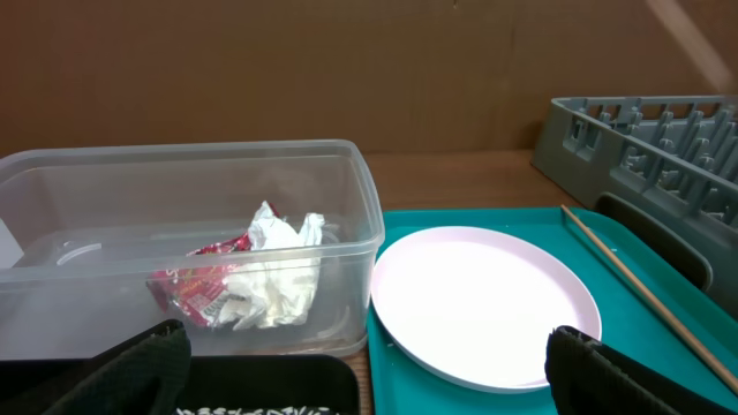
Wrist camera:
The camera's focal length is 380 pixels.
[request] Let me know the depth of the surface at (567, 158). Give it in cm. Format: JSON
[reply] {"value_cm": 52.3}
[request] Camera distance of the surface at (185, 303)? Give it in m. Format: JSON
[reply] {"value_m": 0.231}
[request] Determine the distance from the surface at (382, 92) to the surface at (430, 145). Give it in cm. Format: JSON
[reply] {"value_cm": 12.3}
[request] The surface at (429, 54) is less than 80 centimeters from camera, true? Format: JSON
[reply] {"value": true}
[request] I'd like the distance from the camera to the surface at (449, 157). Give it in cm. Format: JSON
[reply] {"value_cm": 61.3}
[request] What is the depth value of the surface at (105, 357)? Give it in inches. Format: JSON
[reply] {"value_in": 2.8}
